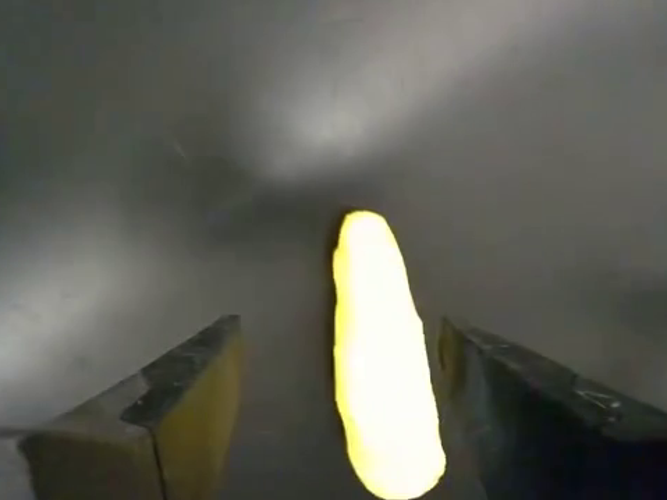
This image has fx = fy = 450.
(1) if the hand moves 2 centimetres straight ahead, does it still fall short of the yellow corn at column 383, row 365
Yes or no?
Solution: yes
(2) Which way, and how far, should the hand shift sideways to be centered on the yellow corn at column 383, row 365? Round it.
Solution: right 2 centimetres
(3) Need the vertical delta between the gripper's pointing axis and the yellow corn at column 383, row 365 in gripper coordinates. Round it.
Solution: down 5 centimetres
